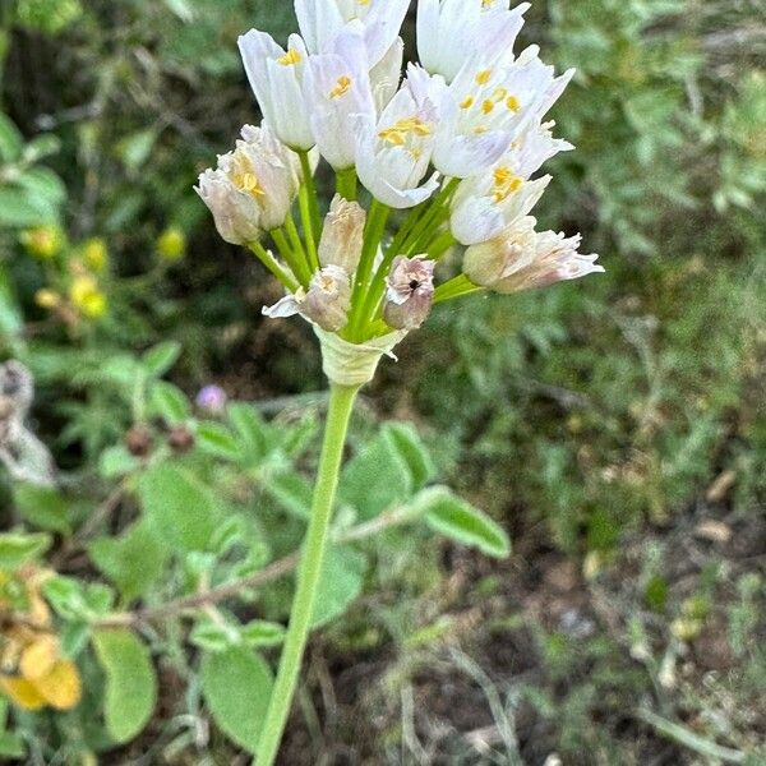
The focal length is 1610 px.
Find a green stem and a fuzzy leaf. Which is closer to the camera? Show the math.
Green stem: pixel (367, 264), depth ≈ 15.0 cm
Fuzzy leaf: pixel (125, 682), depth ≈ 24.1 cm
Compare the depths: 15.0 < 24.1
Answer: green stem
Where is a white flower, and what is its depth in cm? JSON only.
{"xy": [338, 96], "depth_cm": 14.4}
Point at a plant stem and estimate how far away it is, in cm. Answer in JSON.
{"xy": [307, 571], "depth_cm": 16.9}
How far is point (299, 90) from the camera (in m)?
0.148
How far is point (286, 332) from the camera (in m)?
0.334
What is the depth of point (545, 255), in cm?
15.0
